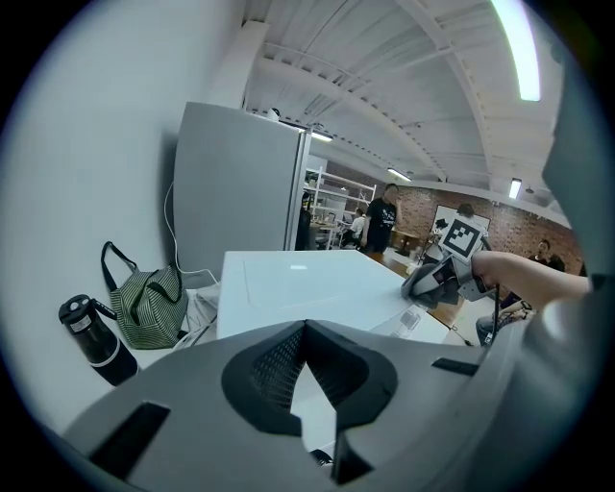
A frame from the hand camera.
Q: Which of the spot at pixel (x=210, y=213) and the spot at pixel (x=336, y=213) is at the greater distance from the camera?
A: the spot at pixel (x=336, y=213)
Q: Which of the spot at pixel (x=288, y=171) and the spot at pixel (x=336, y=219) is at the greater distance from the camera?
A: the spot at pixel (x=336, y=219)
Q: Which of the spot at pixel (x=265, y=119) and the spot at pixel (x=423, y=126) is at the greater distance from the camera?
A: the spot at pixel (x=423, y=126)
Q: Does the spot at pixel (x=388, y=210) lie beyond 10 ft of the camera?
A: no
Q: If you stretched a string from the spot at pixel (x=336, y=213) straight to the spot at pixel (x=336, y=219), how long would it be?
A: 0.5 ft
